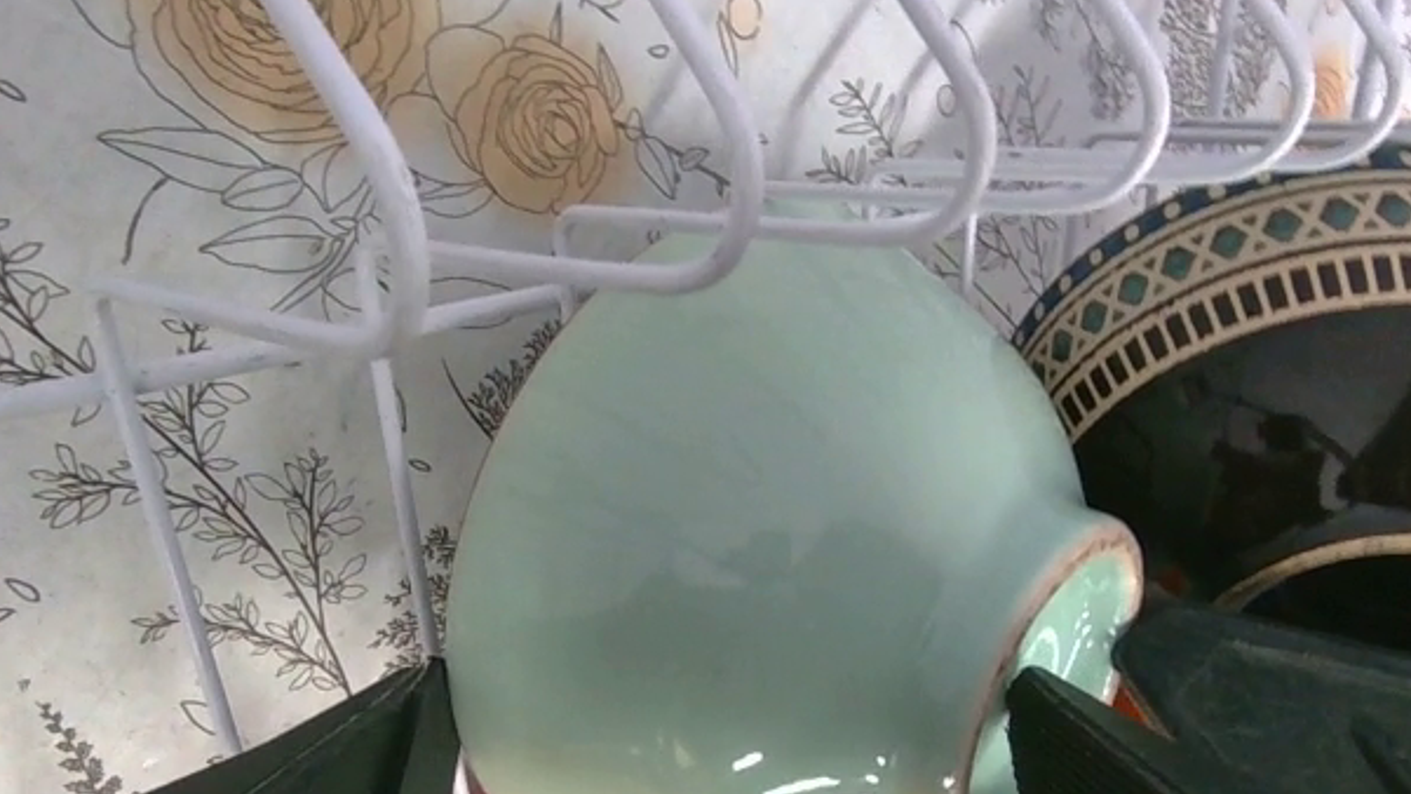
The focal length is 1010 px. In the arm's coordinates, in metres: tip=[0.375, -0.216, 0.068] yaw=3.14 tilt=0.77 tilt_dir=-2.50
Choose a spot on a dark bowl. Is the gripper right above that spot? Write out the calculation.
Dark bowl: at (1325, 351)
Going straight down, the gripper lands at: (724, 675)
Offset right in the image: about 0.084 m
Offset up in the image: about 0.043 m
Image right, in the arm's axes = (cos(yaw), sin(yaw)) = (cos(3.14), sin(3.14)) = (-1.000, 0.002)
Image up, in the arm's axes = (-sin(yaw), cos(yaw)) = (-0.002, -1.000)
Move = offset right * image right + offset up * image up = 0.084 * (-1.000, 0.002) + 0.043 * (-0.002, -1.000) = (-0.084, -0.043) m
Target = tip + move = (0.375, -0.216) + (-0.084, -0.043) = (0.291, -0.259) m
Distance to move = sqrt((-0.084)^2 + (-0.043)^2) = 0.094 m
Lined up (within 0.02 m)? 0.094 >= 0.02, so no
